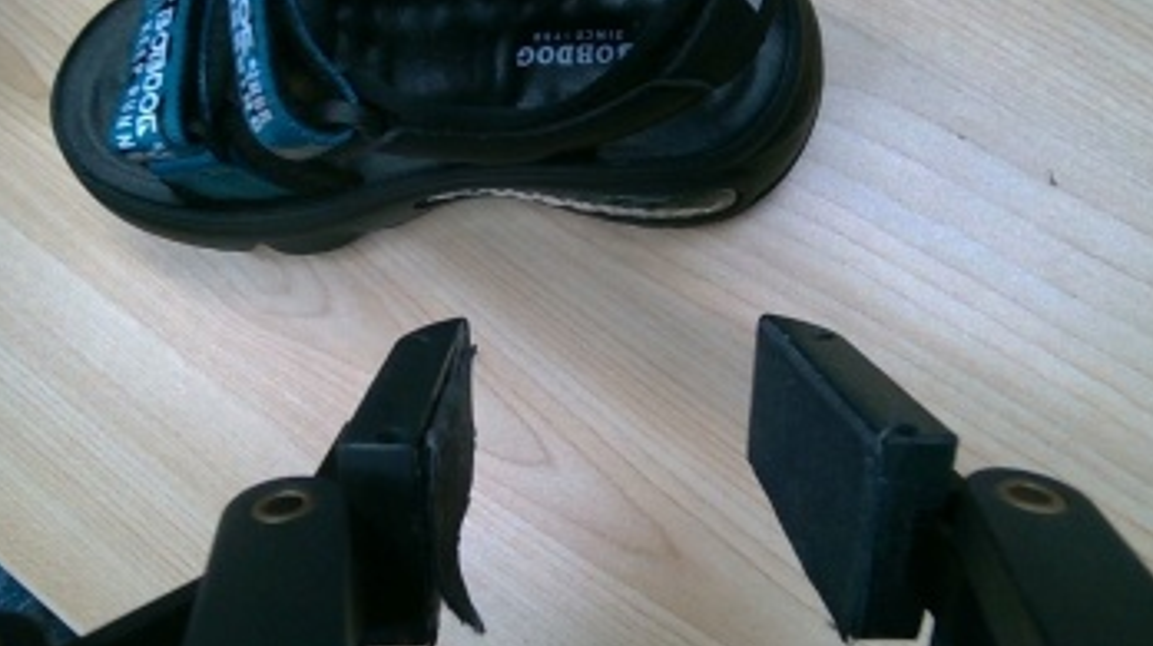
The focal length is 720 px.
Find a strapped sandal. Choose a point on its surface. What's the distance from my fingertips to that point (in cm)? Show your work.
Where the fingertips would meet: pixel (612, 363), depth ~ 11.2 cm
Strapped sandal: pixel (339, 77), depth ~ 12.4 cm
Forward = object depth - fingertip depth = 12.4 - 11.2 = 1.2 cm
Right of the fingertips ~ -4.6 cm
Down from the fingertips ~ -4.8 cm
Distance = sqrt(forward**2 + right**2 + down**2) = sqrt(1.2**2 + (-4.6)**2 + (-4.8)**2) = 6.8 cm
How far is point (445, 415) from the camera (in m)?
0.08
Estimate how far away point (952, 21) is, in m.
0.19
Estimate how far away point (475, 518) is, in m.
0.19
